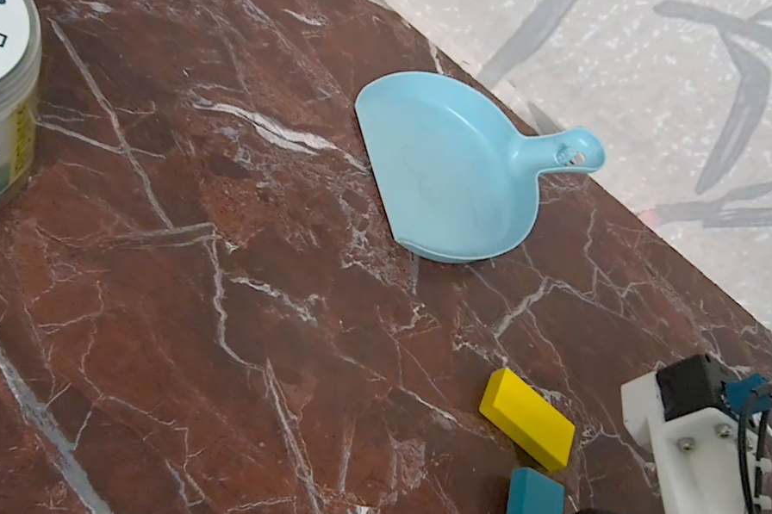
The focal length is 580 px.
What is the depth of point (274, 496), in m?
0.289
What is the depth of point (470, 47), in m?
0.513
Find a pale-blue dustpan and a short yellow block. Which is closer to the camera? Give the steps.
Pale-blue dustpan: at (455, 164), depth ≈ 44.6 cm
Short yellow block: at (535, 425), depth ≈ 36.4 cm
Comparison: 36.4 < 44.6
Answer: short yellow block
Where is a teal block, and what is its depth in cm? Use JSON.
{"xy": [547, 500], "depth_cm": 34.2}
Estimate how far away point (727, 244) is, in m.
0.544
